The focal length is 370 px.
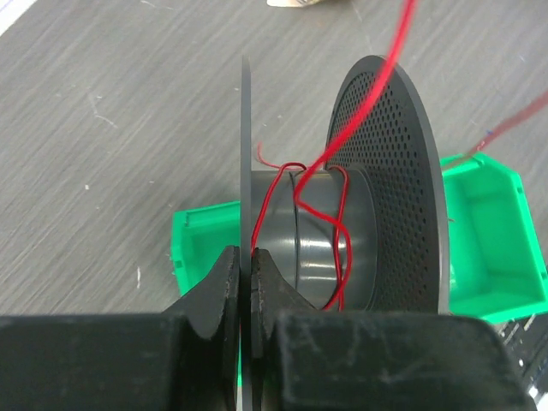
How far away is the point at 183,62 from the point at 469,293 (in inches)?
17.50

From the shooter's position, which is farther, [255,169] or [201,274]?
[255,169]

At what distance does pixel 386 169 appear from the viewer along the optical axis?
16.2cm

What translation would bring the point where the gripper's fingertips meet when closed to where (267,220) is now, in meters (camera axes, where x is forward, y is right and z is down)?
(0.018, 0.009, -0.012)

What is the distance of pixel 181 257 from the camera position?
1.152 feet

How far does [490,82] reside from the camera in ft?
1.642

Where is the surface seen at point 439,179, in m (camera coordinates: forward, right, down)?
(0.129, 0.056, -0.009)

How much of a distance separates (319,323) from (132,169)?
1.437 feet

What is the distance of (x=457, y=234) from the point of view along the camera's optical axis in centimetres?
46.3

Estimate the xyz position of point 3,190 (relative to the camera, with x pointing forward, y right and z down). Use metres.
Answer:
(0.411, -0.318, -0.018)

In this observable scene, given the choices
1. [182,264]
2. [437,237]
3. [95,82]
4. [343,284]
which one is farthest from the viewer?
[95,82]

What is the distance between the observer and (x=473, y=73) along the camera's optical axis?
50.0cm

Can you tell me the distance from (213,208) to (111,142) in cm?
15.4

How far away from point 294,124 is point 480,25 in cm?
29.2

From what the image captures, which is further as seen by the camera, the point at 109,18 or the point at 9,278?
the point at 109,18

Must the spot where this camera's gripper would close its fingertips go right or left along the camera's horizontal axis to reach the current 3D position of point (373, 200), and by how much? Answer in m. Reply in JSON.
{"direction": "right", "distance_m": 0.059}

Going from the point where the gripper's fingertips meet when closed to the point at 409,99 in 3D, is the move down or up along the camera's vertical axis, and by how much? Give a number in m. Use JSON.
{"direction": "up", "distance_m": 0.059}

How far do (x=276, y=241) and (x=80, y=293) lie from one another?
341 millimetres

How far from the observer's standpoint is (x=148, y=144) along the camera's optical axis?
438 mm

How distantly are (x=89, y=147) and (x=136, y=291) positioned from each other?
18.1cm

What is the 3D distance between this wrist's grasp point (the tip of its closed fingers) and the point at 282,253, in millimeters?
24

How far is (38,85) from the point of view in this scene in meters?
0.431

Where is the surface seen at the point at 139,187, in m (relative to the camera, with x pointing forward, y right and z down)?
(0.431, -0.161, -0.021)

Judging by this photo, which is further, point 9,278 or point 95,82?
point 95,82

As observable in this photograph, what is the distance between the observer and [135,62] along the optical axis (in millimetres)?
449

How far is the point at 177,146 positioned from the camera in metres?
0.442

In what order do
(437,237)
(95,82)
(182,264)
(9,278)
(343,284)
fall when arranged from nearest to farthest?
(437,237) < (343,284) < (182,264) < (9,278) < (95,82)
